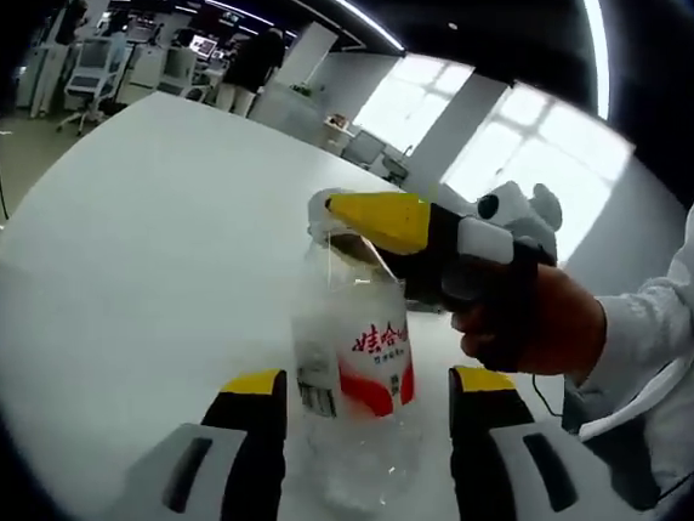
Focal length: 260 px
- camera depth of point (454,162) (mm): 2694
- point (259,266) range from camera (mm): 249
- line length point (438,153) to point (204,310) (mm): 3266
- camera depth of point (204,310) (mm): 172
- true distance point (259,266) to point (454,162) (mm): 3033
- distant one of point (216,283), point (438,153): point (438,153)
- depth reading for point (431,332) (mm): 329
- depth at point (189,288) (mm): 178
